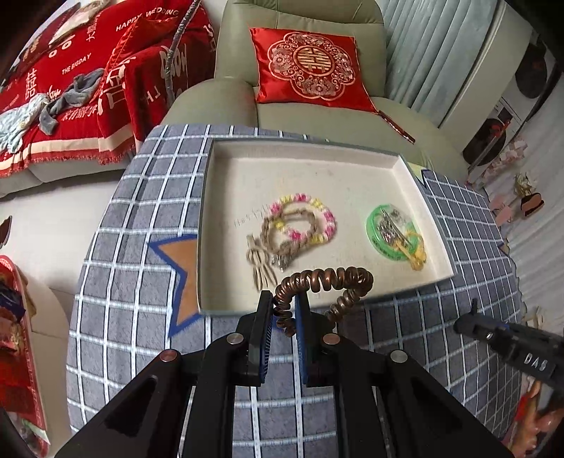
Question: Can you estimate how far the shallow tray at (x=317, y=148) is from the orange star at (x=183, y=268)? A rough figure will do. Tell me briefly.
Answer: Just about 230 millimetres.

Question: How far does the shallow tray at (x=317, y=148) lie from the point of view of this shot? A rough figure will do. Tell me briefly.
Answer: About 282 millimetres from the camera.

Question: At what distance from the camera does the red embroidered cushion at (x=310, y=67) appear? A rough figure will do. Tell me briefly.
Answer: Roughly 539 millimetres from the viewpoint.

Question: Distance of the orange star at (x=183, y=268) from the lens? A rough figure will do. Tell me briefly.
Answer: I'd say 199 millimetres.

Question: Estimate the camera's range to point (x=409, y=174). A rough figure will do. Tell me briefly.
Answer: I'd say 286 millimetres.

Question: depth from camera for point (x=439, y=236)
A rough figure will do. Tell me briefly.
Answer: It's 241 millimetres away.

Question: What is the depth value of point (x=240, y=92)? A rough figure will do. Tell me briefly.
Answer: Estimated at 543 millimetres.

